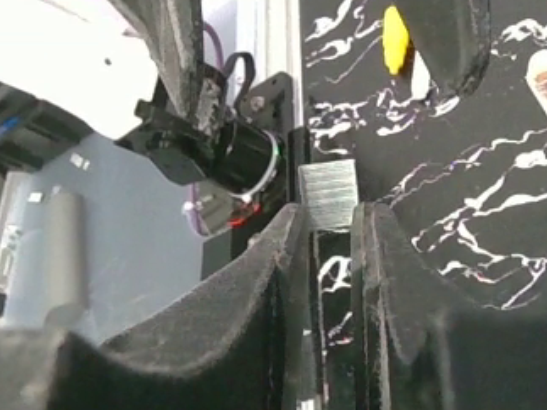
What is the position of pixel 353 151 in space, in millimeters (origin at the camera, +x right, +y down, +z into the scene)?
(65, -44, 540)

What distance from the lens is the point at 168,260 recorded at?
0.674 metres

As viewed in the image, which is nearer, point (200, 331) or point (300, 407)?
point (200, 331)

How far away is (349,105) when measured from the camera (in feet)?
1.846

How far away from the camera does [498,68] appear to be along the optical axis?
46.1cm

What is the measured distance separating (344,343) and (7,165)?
649 millimetres

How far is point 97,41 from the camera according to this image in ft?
1.583

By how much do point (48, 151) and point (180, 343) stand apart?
90.8cm

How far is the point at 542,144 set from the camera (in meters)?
0.414

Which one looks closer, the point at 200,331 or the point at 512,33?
the point at 200,331

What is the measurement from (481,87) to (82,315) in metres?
0.491

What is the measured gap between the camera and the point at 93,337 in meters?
0.716

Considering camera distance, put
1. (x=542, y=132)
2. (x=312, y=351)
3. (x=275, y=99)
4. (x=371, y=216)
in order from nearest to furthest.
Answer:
(x=371, y=216)
(x=542, y=132)
(x=312, y=351)
(x=275, y=99)

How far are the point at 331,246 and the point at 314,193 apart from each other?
378 millimetres

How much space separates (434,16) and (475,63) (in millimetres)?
17

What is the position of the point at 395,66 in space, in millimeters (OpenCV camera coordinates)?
(98, -111, 523)

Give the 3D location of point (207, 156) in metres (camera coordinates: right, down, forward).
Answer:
(-0.051, -0.039, 0.539)

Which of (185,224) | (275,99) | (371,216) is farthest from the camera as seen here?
(185,224)

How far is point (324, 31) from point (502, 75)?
21.9 cm

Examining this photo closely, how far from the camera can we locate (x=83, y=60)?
476 mm

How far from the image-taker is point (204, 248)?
63.9cm

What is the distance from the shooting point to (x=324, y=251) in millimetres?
525

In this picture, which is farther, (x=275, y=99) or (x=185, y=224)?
(x=185, y=224)
